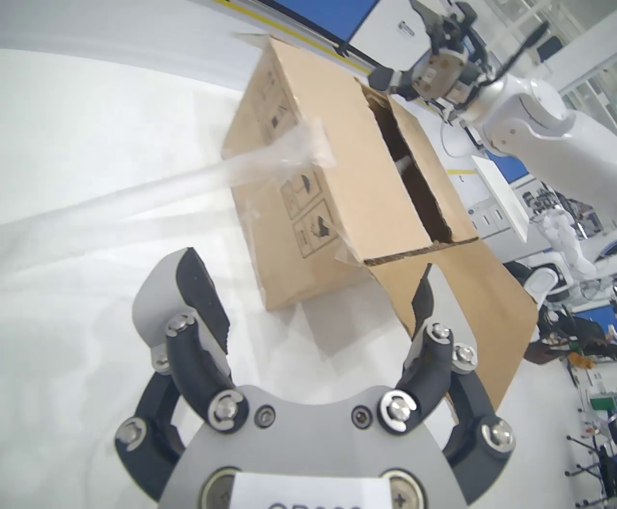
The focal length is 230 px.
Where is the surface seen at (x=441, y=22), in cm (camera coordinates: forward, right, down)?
(25.7, 15.6, -28.6)

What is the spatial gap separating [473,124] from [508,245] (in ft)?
9.043

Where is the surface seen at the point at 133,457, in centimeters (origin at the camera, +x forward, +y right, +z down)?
(5.6, -4.8, 5.4)

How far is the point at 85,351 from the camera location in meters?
0.175

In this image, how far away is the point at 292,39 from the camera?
6.688 feet

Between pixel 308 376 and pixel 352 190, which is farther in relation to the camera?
pixel 308 376

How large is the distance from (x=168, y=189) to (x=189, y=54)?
151.6 centimetres

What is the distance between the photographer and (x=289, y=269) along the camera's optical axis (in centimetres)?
23.2

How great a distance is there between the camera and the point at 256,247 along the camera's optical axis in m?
0.282

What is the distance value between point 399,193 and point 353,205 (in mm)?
74

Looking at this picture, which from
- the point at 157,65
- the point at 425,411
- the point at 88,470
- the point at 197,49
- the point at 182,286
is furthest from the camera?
the point at 197,49

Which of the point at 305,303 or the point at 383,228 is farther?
the point at 305,303

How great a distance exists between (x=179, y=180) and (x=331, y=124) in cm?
19.2

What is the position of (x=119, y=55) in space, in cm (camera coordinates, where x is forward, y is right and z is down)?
(95.1, -88.7, -90.9)

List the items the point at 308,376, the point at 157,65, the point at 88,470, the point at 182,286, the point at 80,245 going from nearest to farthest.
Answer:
1. the point at 182,286
2. the point at 88,470
3. the point at 80,245
4. the point at 308,376
5. the point at 157,65

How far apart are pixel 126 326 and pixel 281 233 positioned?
163mm

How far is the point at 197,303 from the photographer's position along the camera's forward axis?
0.290ft

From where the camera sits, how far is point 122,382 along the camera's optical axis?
0.181 metres

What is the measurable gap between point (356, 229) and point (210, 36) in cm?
195.2

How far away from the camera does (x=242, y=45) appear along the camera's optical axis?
1.549 meters

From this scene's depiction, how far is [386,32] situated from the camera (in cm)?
260.3

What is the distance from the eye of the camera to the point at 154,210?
0.246m

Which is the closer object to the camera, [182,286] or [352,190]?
[182,286]
